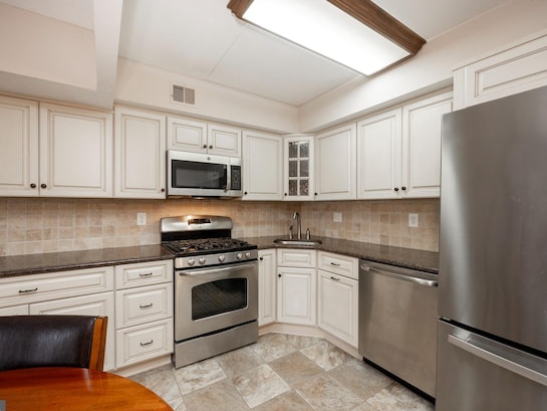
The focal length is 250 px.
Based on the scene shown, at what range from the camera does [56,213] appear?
197 centimetres

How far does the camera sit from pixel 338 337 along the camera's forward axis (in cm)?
228

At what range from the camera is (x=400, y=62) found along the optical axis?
6.62ft

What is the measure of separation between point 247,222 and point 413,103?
2.03 m

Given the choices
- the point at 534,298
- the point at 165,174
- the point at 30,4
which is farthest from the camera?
the point at 165,174

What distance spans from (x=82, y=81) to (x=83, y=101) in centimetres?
26

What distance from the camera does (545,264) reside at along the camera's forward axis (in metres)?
1.10

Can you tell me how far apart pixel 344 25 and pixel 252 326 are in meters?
2.51

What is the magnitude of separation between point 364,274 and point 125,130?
2.35 meters

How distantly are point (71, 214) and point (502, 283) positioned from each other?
295 centimetres

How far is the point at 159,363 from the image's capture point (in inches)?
77.2

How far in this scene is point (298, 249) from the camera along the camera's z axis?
2.53 metres

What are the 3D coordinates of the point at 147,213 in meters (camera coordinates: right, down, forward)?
(-1.28, 0.08, 2.39)

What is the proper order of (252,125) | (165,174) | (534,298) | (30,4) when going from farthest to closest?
(252,125) > (165,174) > (30,4) > (534,298)

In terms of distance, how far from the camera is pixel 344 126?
2586 mm

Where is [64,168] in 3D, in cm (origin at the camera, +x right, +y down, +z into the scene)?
(-163, -29, 180)

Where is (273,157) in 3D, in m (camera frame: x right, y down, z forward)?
(-0.02, -0.56, 2.90)

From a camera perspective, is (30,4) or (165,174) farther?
(165,174)

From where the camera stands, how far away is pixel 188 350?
6.46 ft

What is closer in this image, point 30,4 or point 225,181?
point 30,4

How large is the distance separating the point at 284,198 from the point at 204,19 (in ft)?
6.06

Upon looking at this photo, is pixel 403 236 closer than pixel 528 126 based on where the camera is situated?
No

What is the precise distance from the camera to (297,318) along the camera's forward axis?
8.33ft
